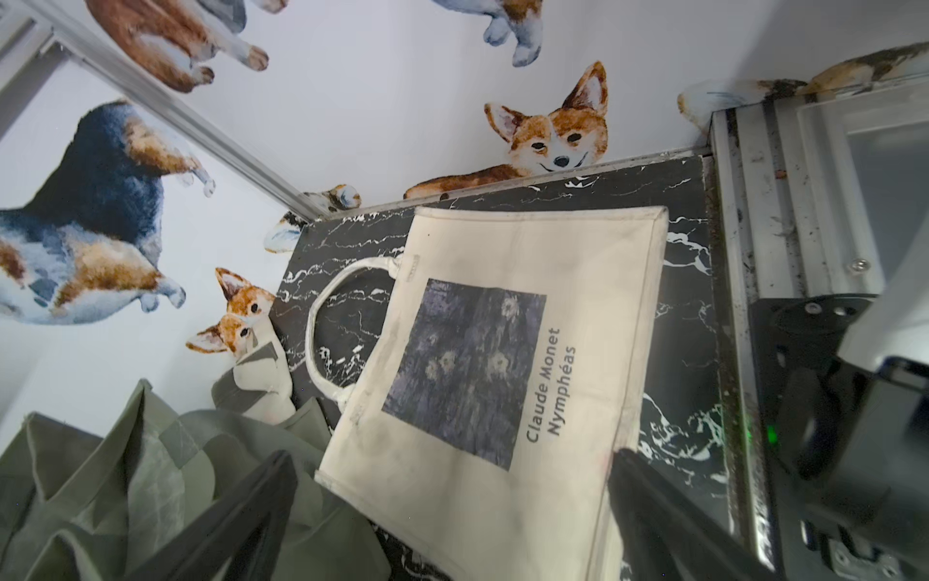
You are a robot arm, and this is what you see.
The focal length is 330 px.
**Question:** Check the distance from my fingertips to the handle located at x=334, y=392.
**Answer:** 15.0 in

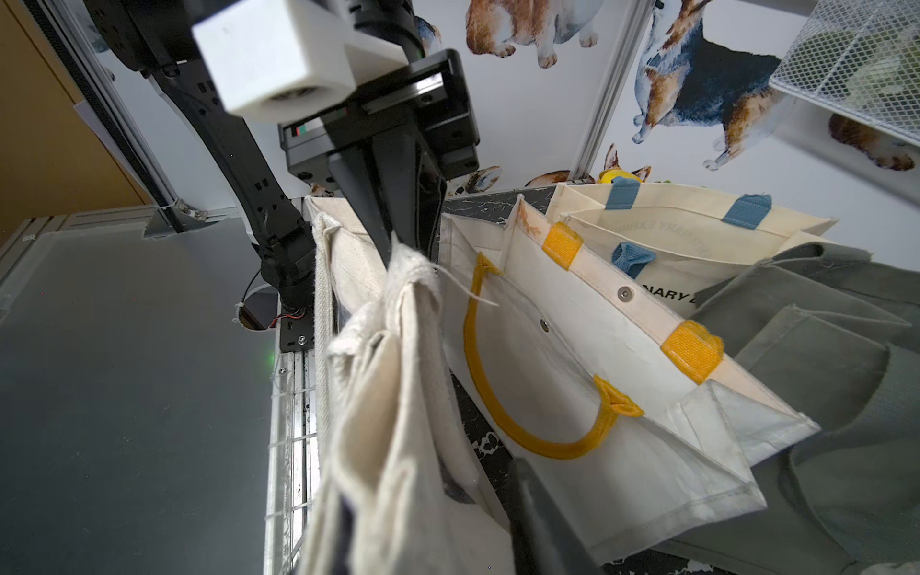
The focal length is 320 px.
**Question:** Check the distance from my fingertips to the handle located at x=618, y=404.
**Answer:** 7.1 in

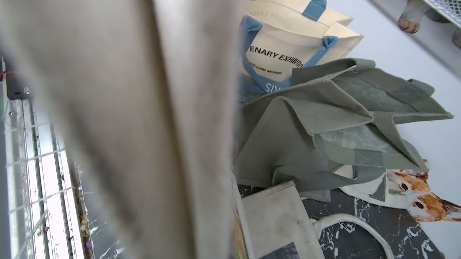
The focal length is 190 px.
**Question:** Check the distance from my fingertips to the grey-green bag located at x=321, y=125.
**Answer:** 9.6 in

